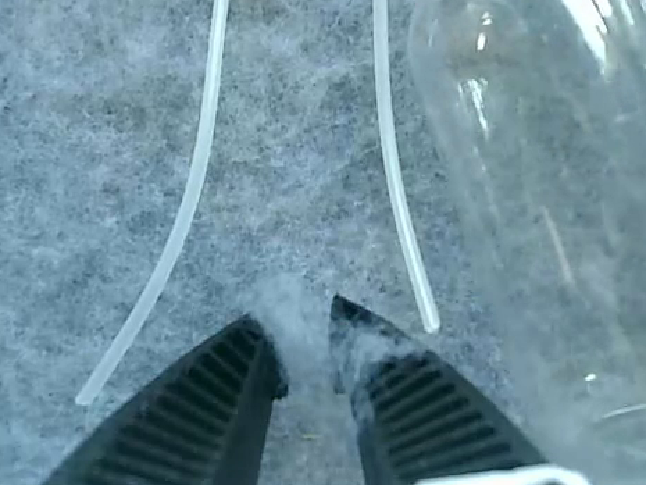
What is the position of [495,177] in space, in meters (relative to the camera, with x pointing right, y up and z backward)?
(0.037, 0.014, -0.134)

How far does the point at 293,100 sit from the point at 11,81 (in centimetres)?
6.2

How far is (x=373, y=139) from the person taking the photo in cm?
13.5

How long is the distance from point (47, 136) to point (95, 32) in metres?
0.025

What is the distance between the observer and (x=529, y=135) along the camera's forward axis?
0.134 m

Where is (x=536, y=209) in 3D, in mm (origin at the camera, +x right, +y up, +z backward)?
(45, 7, -133)

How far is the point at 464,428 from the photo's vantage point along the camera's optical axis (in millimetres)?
97

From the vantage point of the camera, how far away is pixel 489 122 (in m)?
0.134

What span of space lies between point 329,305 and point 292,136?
0.037 meters

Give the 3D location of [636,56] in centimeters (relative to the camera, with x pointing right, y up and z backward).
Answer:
(6.7, 4.0, -13.4)

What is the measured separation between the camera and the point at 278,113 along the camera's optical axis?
0.136 metres

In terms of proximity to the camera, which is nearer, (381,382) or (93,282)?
(381,382)

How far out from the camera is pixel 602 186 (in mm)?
133

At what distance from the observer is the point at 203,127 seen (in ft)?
0.446

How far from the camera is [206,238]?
135mm

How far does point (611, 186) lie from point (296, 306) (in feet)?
0.233

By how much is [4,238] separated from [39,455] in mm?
47

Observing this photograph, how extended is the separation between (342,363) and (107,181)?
64 millimetres

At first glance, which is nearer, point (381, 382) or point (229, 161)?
point (381, 382)

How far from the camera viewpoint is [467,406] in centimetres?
10.1
